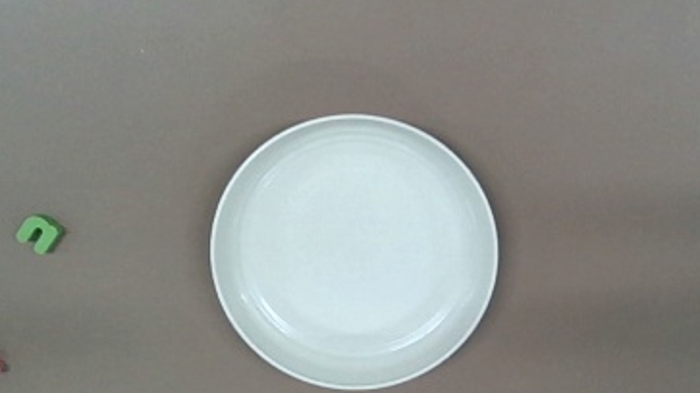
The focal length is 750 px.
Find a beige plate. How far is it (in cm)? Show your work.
Position in the image: (355, 253)
Edges: (255, 153), (454, 352)
Span in the image = √((454 - 255)² + (352 - 153)²) = 281 px
Real span ≈ 19.8 cm
Depth = focal length · real span / span in the image = 750 · 19.8 / 281 = 52.8 cm
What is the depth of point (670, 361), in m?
0.565
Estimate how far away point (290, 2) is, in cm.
50.2
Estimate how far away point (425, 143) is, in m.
0.505
